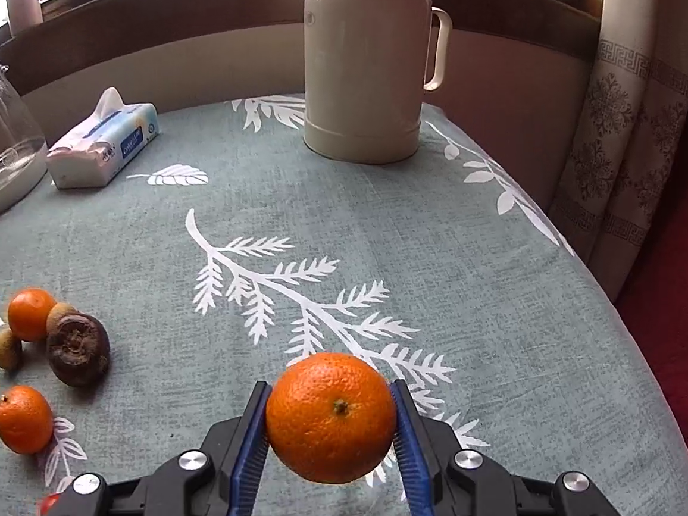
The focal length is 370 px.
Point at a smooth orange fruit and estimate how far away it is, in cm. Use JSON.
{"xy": [328, 413], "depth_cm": 9.4}
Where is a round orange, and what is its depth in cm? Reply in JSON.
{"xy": [28, 310], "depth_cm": 18.3}
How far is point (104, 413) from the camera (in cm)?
17.0
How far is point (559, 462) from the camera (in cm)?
14.9
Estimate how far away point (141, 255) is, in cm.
25.2
